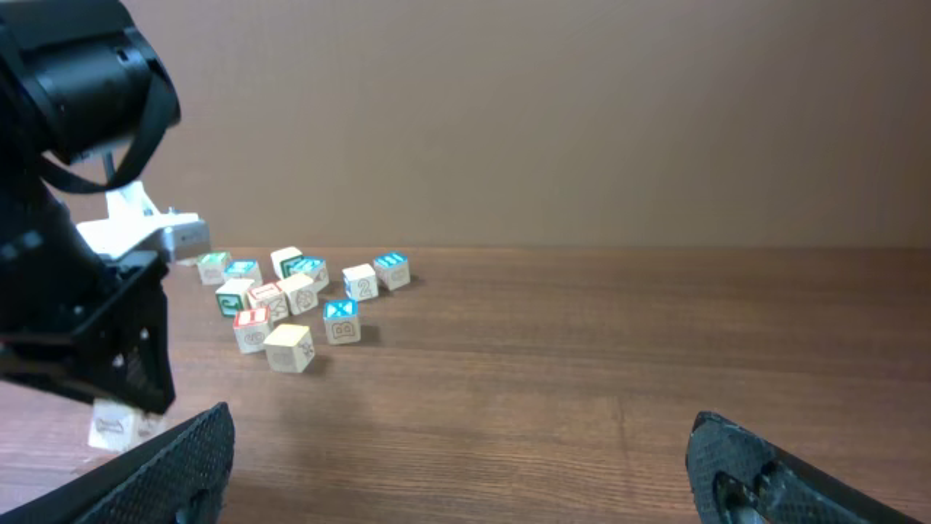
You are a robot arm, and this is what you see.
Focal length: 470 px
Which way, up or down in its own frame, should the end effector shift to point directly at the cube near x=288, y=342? down
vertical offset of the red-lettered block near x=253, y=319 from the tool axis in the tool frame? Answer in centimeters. down 16 cm
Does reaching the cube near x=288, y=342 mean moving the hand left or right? left
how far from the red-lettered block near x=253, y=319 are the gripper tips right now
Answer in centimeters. 40 cm
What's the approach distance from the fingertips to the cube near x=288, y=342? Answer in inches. 10 in
